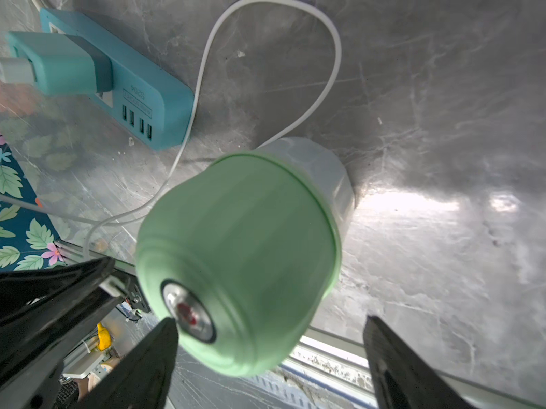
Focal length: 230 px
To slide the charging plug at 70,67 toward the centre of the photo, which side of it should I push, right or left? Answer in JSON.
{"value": "left"}
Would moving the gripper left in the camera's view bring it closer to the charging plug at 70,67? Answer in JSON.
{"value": "yes"}
